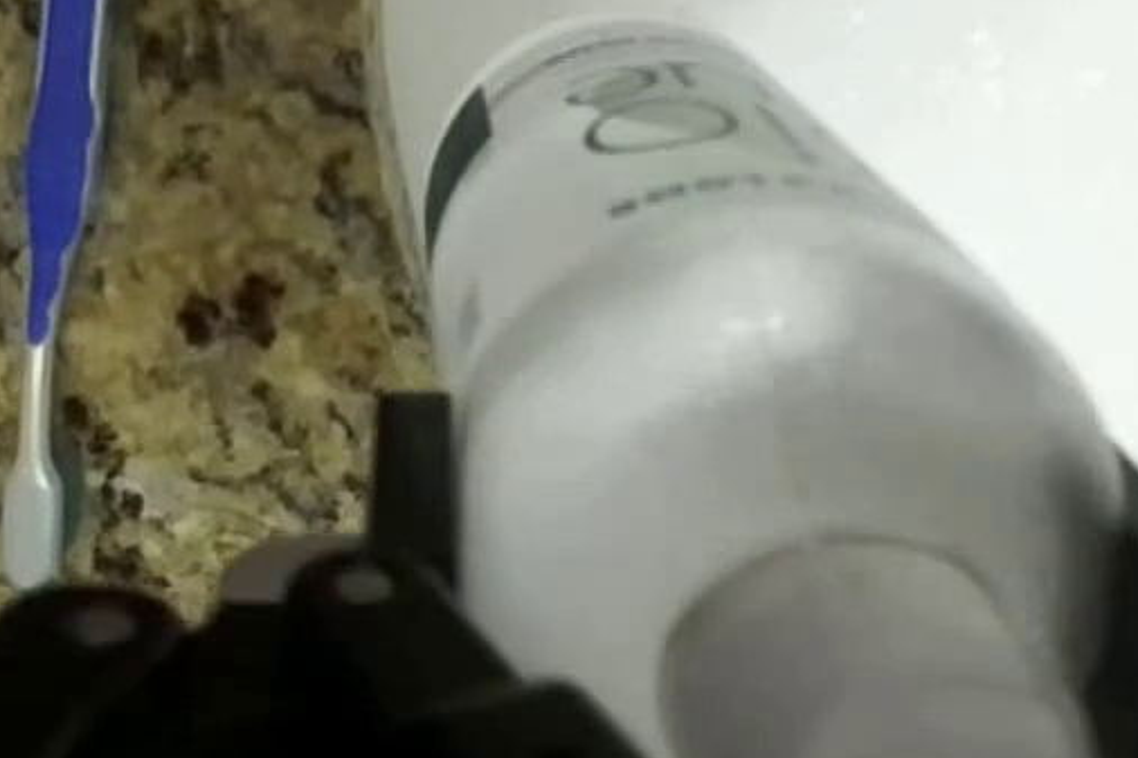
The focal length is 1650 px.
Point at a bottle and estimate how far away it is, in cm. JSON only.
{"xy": [783, 448], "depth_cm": 13.2}
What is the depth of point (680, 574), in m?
0.130
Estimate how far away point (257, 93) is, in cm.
28.1
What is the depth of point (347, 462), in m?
0.299
